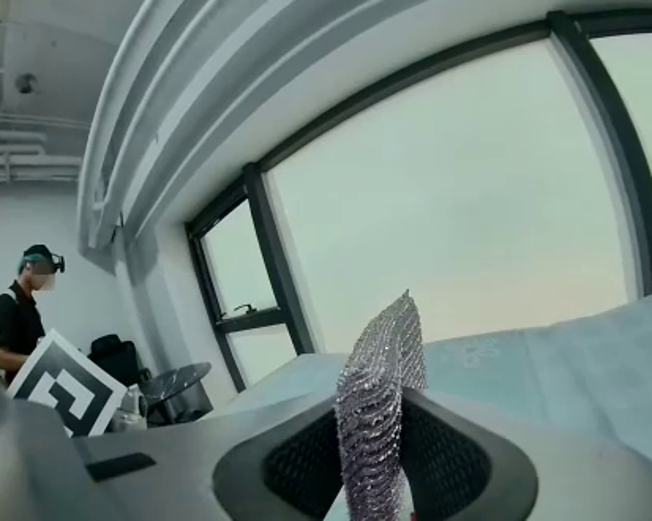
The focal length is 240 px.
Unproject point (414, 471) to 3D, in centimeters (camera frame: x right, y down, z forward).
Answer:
(3.1, 8.4, 7.0)

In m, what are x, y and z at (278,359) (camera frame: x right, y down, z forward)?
(-0.350, 0.687, 1.622)

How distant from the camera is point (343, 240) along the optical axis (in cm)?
119.0

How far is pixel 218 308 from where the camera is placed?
1975 millimetres

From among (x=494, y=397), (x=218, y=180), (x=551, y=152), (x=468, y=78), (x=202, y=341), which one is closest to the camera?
(x=494, y=397)

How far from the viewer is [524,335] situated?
1.463 ft

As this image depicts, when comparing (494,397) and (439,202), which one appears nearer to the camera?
(494,397)

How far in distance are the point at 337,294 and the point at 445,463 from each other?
47.48 inches

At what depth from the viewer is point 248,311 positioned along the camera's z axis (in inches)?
68.81

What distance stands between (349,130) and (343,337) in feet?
3.533

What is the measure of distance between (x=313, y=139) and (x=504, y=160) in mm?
939

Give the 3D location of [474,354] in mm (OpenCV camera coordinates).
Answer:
(356, 233, 482)

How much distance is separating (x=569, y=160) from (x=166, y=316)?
276.4cm

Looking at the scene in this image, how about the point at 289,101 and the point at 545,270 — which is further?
the point at 289,101

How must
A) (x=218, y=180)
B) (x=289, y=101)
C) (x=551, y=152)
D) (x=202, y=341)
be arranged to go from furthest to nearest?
(x=202, y=341), (x=218, y=180), (x=289, y=101), (x=551, y=152)

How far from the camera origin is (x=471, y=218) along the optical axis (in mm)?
813

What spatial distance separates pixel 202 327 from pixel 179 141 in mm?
1382

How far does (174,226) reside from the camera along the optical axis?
1927mm

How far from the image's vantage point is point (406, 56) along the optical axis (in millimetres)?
774

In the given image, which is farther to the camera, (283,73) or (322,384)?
(283,73)

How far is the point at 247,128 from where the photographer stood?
107.7 cm

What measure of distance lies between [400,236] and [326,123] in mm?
673

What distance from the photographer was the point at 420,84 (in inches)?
33.74
